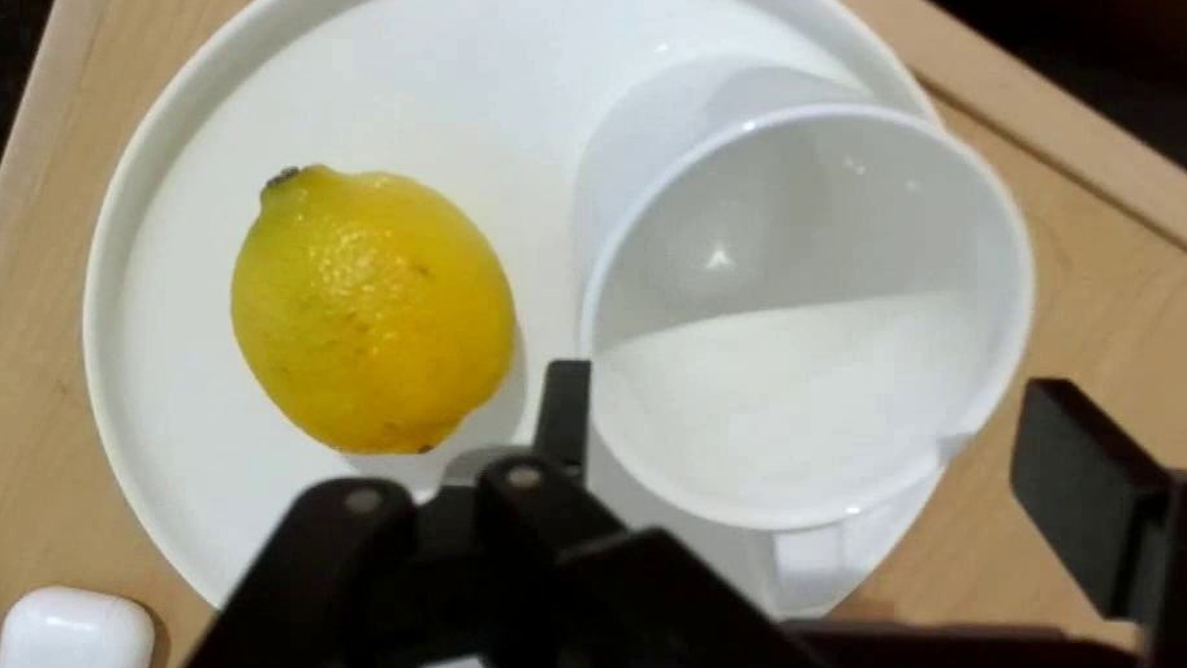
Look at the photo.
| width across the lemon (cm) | 6.7 |
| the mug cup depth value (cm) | 26.0 |
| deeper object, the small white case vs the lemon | small white case |
